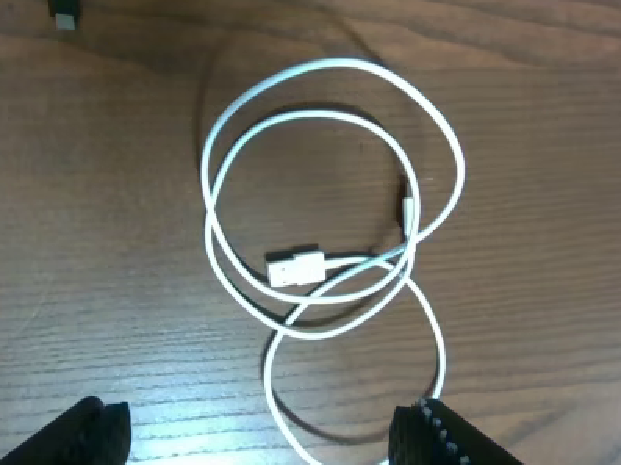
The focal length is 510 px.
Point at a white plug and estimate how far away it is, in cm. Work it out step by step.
Location: (297, 271)
Endpoints: (268, 272), (324, 265)
Size in pixels = √((324 − 268)² + (272 − 265)²) = 56 px
Physical size ≈ 2.6 cm
Distance = focal length × physical size ÷ size in pixels = 510 × 2.6 ÷ 56 = 23.7 cm
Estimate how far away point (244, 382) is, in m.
0.230
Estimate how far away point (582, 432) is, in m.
0.274
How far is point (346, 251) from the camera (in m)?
0.238
